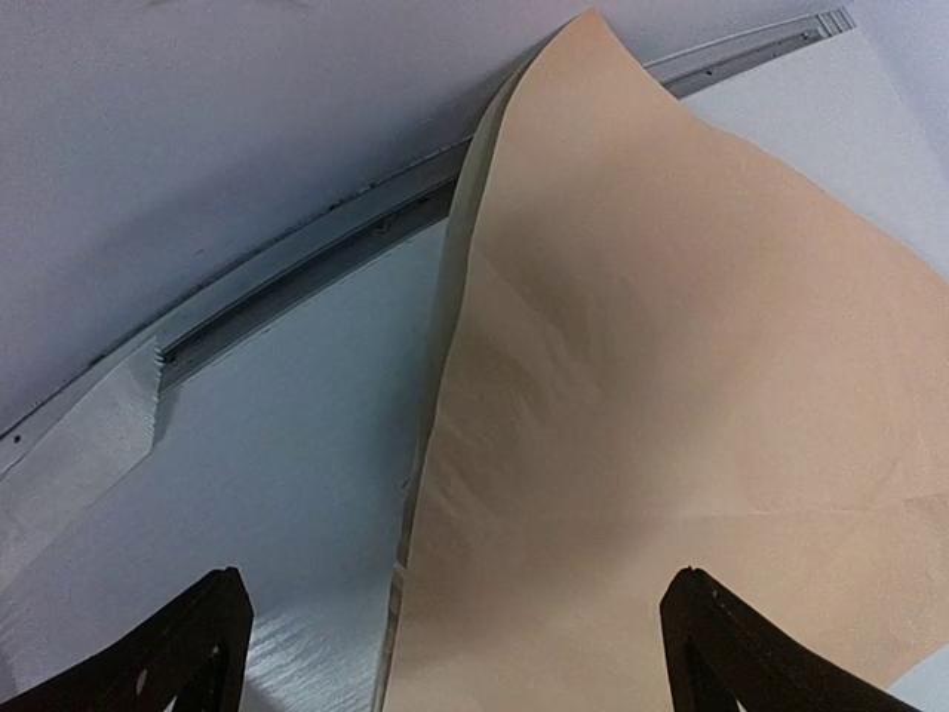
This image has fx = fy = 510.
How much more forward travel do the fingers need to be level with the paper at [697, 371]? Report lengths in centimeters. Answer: 8.7 cm
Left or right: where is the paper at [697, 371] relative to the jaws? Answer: Right
